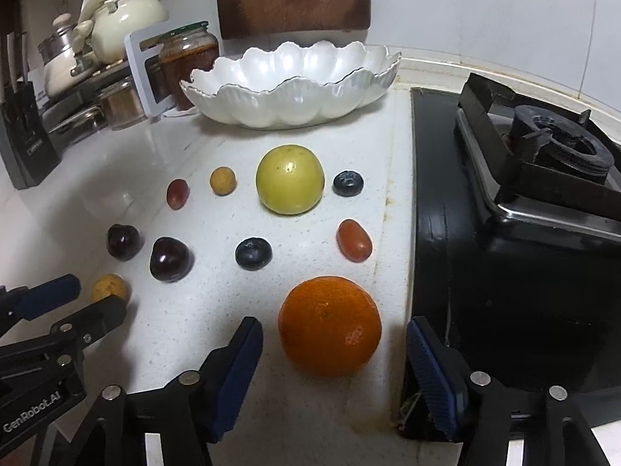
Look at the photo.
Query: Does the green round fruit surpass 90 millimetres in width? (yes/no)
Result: no
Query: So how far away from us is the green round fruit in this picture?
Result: 177 millimetres
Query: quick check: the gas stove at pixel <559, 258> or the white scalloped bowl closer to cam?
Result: the gas stove
